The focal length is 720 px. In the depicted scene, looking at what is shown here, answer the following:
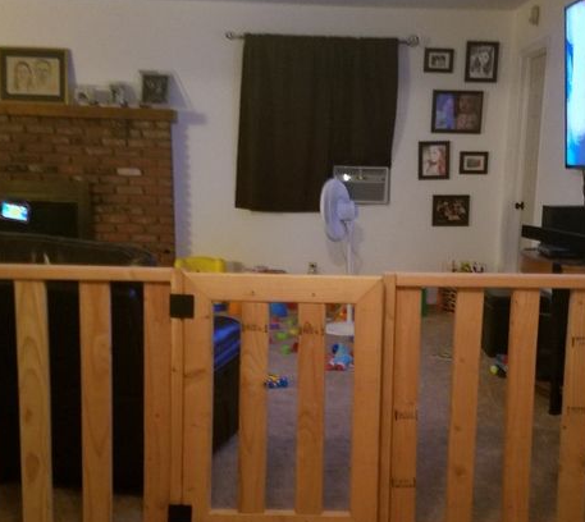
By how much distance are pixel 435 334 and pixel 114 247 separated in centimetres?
311

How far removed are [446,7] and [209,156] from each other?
7.10ft

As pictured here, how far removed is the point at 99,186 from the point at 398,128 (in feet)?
7.88

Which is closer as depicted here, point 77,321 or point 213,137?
point 77,321

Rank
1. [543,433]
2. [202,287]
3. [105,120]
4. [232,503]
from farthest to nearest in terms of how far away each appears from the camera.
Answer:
[105,120] > [543,433] > [232,503] > [202,287]

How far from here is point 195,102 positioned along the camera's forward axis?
18.9ft

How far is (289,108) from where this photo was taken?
562cm

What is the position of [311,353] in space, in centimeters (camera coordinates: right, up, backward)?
(6, -27, -211)

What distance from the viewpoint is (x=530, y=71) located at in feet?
18.2

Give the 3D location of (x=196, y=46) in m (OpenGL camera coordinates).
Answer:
(-0.75, 1.66, -5.70)

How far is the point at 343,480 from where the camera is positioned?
273cm

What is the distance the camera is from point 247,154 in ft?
18.7

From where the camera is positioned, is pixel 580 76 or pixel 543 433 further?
pixel 580 76

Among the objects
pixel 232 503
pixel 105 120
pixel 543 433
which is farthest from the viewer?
pixel 105 120

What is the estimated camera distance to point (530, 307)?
213 cm

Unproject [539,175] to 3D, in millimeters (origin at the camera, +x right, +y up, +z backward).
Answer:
(1725, 592, -5073)

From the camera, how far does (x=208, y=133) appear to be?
19.0ft

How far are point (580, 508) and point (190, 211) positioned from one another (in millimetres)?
4216

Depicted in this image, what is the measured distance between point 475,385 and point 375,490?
1.43 feet

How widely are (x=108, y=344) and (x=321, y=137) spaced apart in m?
3.82

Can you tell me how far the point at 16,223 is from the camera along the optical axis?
5.57m

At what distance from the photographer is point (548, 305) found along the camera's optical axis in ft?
12.7

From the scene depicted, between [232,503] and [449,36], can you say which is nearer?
[232,503]
